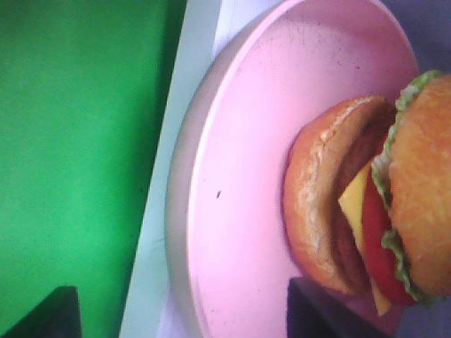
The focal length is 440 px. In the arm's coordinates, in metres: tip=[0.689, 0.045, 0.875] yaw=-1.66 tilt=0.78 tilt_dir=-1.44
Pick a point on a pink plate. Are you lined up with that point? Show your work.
Pink plate: at (249, 204)
Where the gripper would land, going straight down: (13, 235)
Error right in the image ≈ 0.102 m
Error up in the image ≈ 0.005 m
Image right, in the arm's axes = (cos(yaw), sin(yaw)) = (cos(-1.66), sin(-1.66)) = (-0.089, -0.996)
Image up, in the arm's axes = (-sin(yaw), cos(yaw)) = (0.996, -0.089)
Move = error right × image right + error up × image up = 0.102 × (-0.089, -0.996) + 0.005 × (0.996, -0.089) = (-0.004, -0.102) m
Goal = tip + move = (0.689, 0.045) + (-0.004, -0.102) = (0.685, -0.057) m
Distance to move = √((-0.004)² + (-0.102)²) = 0.102 m
Lined up (within 0.02 m)? 0.102 ≥ 0.02, so no
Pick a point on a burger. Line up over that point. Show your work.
Burger: at (393, 195)
Where the gripper would land, going straight down: (13, 235)
Error right in the image ≈ 0.127 m
Error up in the image ≈ 0.015 m
Image right, in the arm's axes = (cos(yaw), sin(yaw)) = (cos(-1.66), sin(-1.66)) = (-0.089, -0.996)
Image up, in the arm's axes = (-sin(yaw), cos(yaw)) = (0.996, -0.089)
Move = error right × image right + error up × image up = 0.127 × (-0.089, -0.996) + 0.015 × (0.996, -0.089) = (0.004, -0.128) m
Goal = tip + move = (0.689, 0.045) + (0.004, -0.128) = (0.693, -0.083) m
Distance to move = √(0.004² + (-0.128)²) = 0.128 m
Lined up before the move (within 0.02 m)? 0.128 ≥ 0.02, so no
